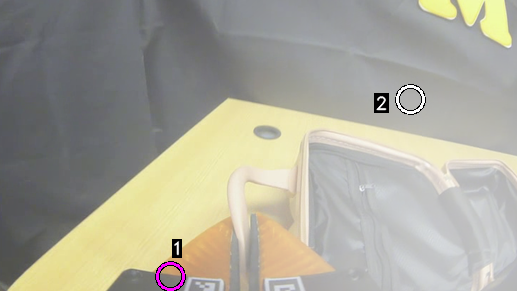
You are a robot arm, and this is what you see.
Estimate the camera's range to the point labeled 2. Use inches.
16.8
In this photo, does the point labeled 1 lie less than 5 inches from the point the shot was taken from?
Yes.
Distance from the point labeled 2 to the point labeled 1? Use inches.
21.7
